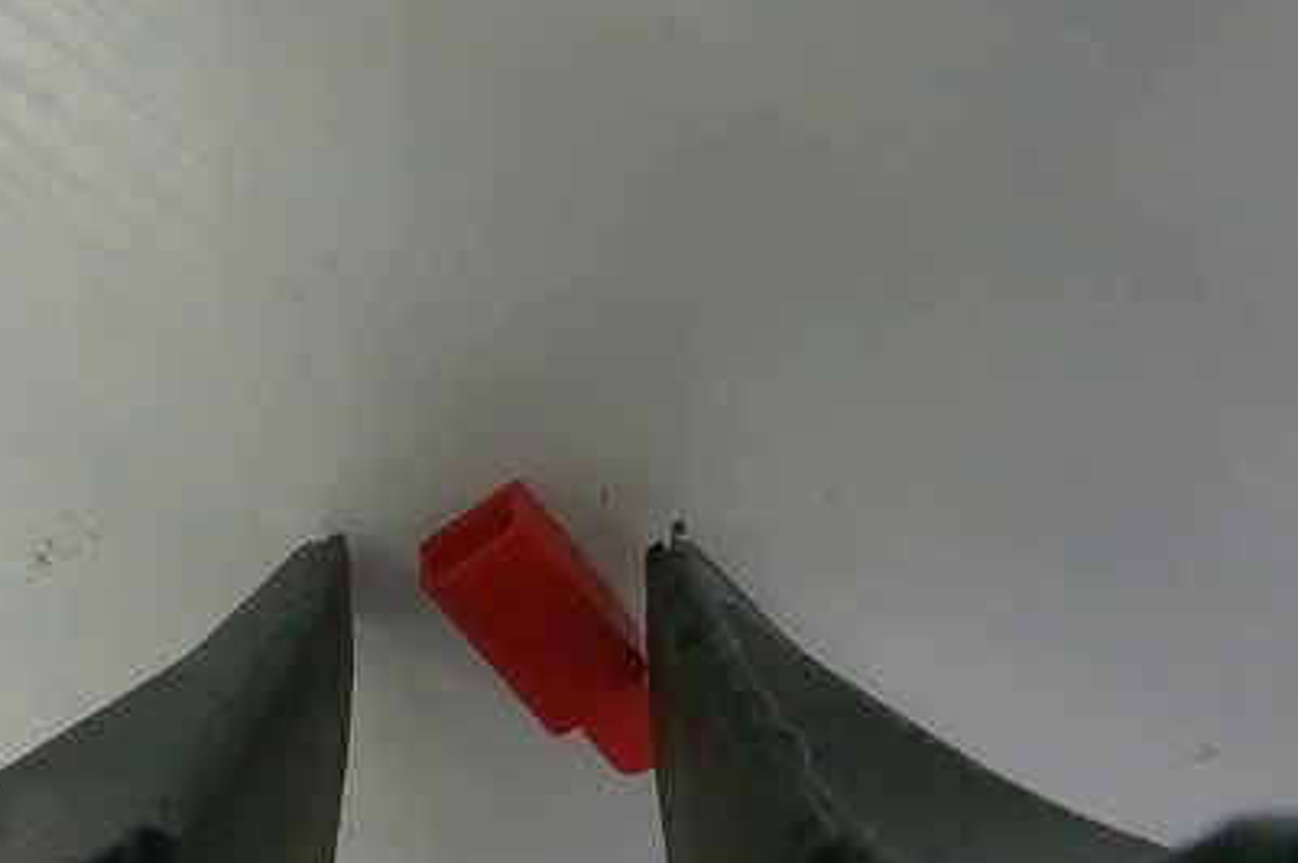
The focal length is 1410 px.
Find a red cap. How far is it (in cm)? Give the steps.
Position in the image: (504, 569)
Endpoints: (507, 679), (609, 594)
Apparent span = sqrt((609 - 507)^2 + (679 - 594)^2) = 133 px
Real span ≈ 1.4 cm
Distance from the camera = focal length * real span / apparent span = 1410 * 1.4 / 133 = 14.8 cm
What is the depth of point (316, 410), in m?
0.146
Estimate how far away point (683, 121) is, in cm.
13.7
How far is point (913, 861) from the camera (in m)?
0.068
